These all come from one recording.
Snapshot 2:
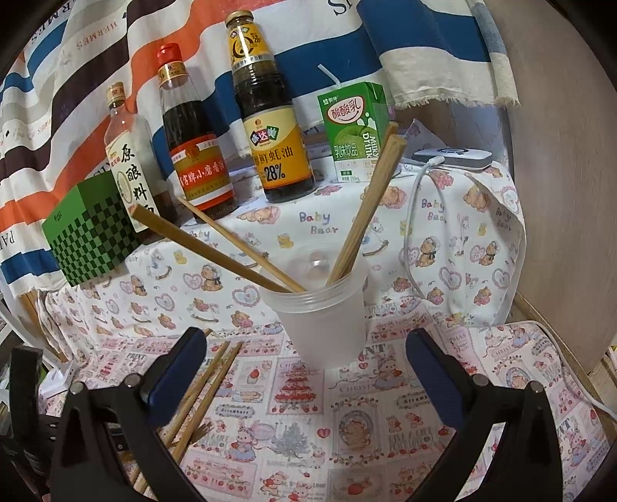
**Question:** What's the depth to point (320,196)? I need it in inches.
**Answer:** Approximately 9.1 inches

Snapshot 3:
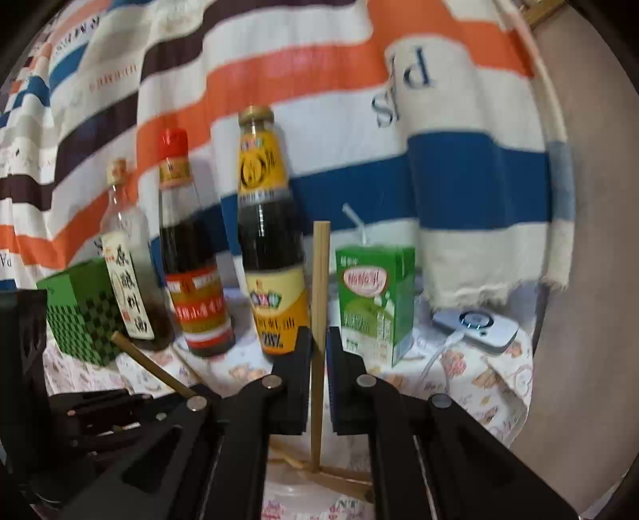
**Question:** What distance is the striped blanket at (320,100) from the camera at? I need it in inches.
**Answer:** Approximately 7.7 inches

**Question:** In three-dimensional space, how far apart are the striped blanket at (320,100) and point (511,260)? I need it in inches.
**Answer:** Approximately 8.6 inches

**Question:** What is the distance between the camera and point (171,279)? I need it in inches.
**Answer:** Approximately 8.8 inches

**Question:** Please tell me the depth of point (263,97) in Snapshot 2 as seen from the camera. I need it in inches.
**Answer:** Approximately 7.5 inches

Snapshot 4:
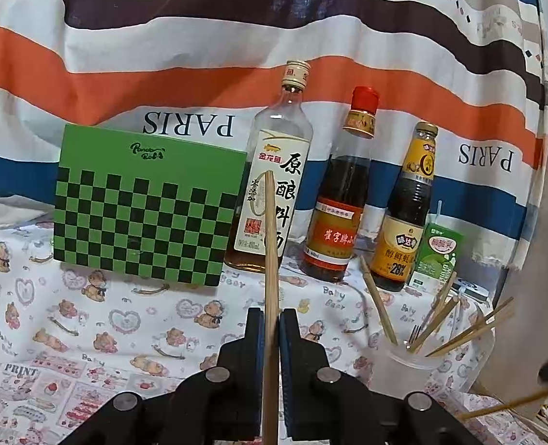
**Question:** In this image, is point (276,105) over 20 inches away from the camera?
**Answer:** No

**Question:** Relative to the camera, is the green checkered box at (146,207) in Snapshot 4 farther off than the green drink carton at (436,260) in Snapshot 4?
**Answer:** No

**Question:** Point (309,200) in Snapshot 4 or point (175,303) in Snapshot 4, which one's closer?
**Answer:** Point (175,303) in Snapshot 4

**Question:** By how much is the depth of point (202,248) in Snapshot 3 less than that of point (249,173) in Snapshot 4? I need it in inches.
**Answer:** 3.4 inches

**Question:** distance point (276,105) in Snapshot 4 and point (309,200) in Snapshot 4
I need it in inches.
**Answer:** Approximately 5.0 inches

